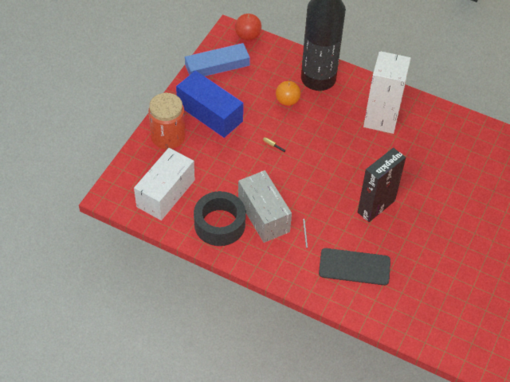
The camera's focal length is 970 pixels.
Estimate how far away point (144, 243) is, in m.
3.185
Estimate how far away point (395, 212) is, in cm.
216.8
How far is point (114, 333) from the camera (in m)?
2.994
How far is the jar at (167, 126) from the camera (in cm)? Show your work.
Real size ≈ 12.9 cm
Edges: (164, 93), (169, 147)
Size in pixels = √((169 - 164)² + (147 - 93)²) = 54 px
Distance from the camera = focal length × real size / size in pixels = 970 × 12.9 / 54 = 231.7 cm
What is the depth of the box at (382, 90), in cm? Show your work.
Real size ≈ 7.1 cm
Edges: (370, 88), (401, 95)
Size in pixels = √((401 - 370)² + (95 - 88)²) = 32 px
Distance from the camera = focal length × real size / size in pixels = 970 × 7.1 / 32 = 215.2 cm
